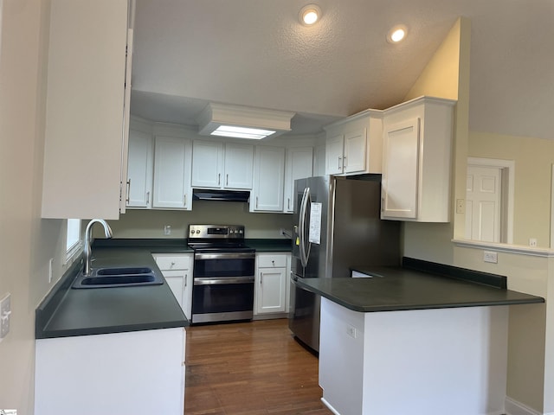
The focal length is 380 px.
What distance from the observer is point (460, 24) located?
9.95 feet

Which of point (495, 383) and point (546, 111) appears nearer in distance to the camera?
point (495, 383)

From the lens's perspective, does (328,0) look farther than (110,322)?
Yes

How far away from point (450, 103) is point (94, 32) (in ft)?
8.45

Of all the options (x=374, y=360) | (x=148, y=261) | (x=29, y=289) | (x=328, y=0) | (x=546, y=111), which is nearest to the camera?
(x=29, y=289)

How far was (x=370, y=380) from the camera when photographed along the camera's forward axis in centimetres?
215

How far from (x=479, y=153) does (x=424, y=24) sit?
1.66 m

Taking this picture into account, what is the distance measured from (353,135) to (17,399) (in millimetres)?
3190

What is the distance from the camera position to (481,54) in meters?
3.32

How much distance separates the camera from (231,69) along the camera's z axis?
10.4 ft

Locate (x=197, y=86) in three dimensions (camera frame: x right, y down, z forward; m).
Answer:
(-0.68, -1.04, 3.28)

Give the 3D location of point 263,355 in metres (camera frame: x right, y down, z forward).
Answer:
(-0.12, 1.36, 3.50)

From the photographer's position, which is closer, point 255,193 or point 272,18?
point 272,18

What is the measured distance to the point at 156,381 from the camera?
1.66 meters

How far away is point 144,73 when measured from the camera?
310 centimetres

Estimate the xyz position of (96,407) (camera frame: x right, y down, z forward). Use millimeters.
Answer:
(-744, 826, 1575)

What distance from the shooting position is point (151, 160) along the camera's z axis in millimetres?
4246

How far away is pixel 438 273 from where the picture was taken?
311 centimetres

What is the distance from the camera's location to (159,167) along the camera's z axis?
4297mm

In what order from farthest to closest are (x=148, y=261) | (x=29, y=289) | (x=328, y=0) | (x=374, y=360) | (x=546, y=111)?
(x=546, y=111) → (x=148, y=261) → (x=328, y=0) → (x=374, y=360) → (x=29, y=289)

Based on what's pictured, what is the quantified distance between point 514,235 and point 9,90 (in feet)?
15.1

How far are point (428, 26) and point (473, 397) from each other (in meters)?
2.75

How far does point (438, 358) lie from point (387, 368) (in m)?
0.37
